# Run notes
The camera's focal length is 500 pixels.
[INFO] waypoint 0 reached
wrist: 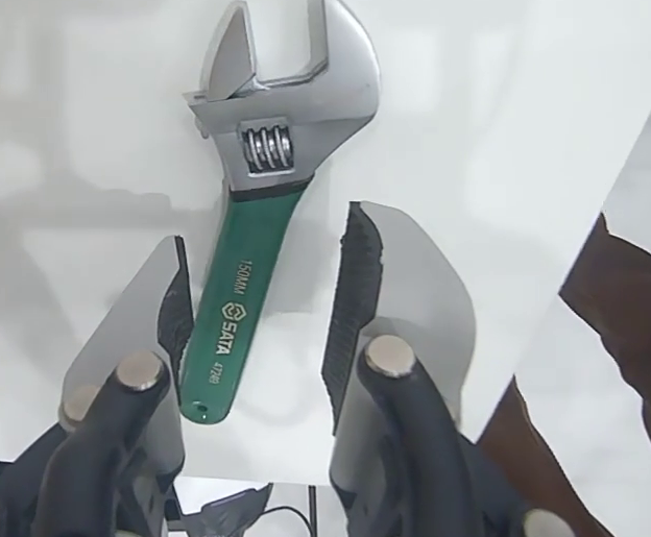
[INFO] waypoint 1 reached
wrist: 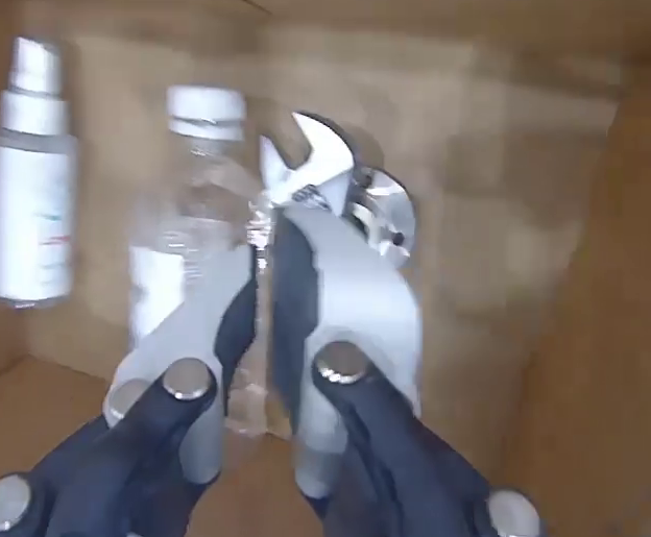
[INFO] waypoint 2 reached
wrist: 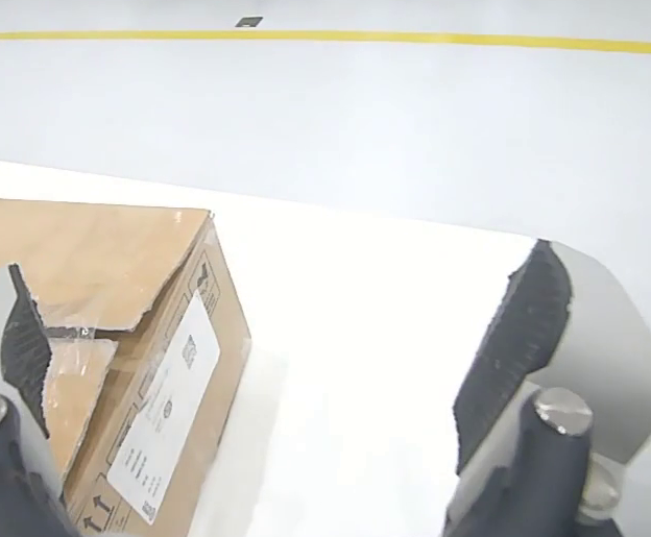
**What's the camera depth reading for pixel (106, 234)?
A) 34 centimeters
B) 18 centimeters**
A) 34 centimeters

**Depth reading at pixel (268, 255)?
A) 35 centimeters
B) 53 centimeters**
B) 53 centimeters

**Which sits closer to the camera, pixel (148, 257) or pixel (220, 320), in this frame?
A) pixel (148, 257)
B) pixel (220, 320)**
A) pixel (148, 257)

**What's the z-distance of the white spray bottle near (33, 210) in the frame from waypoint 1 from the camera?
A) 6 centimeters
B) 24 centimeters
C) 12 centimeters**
B) 24 centimeters

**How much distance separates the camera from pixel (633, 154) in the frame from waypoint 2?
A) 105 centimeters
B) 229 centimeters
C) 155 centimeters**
C) 155 centimeters

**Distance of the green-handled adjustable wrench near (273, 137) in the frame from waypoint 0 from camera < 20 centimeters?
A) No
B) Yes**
B) Yes

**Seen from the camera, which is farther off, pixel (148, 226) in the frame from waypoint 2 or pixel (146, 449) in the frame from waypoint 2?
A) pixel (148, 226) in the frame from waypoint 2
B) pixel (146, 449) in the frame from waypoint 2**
A) pixel (148, 226) in the frame from waypoint 2

